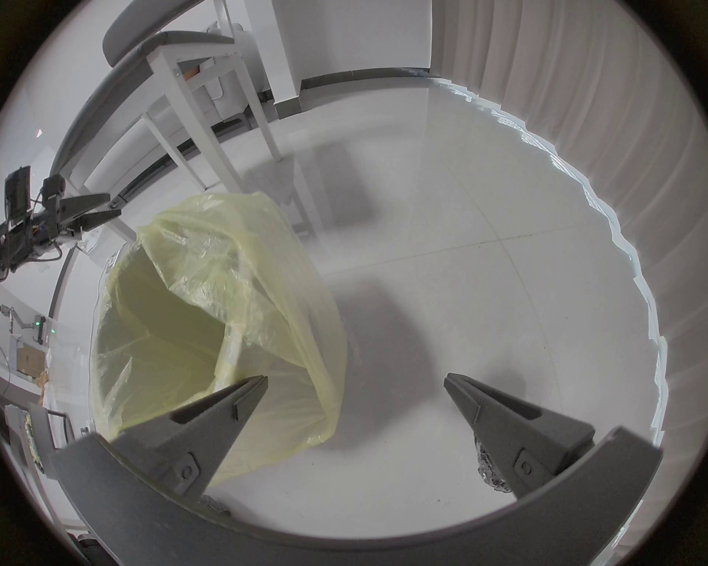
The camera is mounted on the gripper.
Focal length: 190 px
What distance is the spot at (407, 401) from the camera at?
26.0 cm
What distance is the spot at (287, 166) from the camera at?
55.6 cm
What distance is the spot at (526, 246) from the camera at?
34.3 cm
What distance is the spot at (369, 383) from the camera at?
27.8 cm
